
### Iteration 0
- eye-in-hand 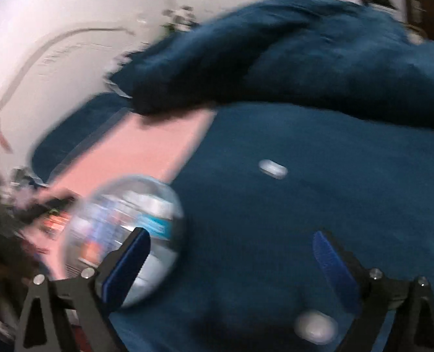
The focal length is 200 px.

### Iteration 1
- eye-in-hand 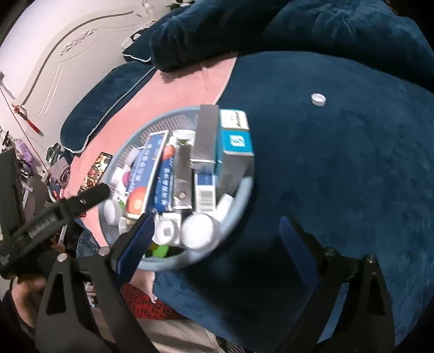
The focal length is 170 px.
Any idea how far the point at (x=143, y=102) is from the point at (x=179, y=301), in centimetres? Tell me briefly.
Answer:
Approximately 62.2 centimeters.
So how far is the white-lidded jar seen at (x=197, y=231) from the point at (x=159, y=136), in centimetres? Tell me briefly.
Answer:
Estimated: 14.4 centimeters.
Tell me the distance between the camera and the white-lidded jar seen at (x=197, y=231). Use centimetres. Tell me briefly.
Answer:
Estimated at 14.8 centimeters.
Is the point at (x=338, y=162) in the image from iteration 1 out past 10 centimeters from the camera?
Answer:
Yes
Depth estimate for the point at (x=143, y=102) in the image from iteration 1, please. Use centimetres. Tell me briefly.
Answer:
That's 54.9 centimeters.
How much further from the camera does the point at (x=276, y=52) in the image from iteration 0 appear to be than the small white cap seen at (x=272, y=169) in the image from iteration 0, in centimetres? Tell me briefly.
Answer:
by 11.2 centimeters
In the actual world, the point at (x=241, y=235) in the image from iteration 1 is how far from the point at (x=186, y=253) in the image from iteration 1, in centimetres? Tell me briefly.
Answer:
I get 8.3 centimeters.
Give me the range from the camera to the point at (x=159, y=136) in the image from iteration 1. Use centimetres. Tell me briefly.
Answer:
Around 22.4 centimeters.
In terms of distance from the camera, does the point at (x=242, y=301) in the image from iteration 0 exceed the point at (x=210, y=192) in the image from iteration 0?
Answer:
No
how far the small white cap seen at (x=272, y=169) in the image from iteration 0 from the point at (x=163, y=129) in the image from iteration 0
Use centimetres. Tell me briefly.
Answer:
Just about 42.5 centimeters.
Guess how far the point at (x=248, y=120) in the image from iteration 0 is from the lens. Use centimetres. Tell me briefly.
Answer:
It's roughly 56.3 centimeters from the lens.
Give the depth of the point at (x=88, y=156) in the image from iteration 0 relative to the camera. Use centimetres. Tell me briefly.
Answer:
I'd estimate 65.2 centimeters.
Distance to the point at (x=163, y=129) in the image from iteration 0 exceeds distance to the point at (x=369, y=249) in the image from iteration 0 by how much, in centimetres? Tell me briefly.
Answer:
It's 43.9 centimeters deeper.
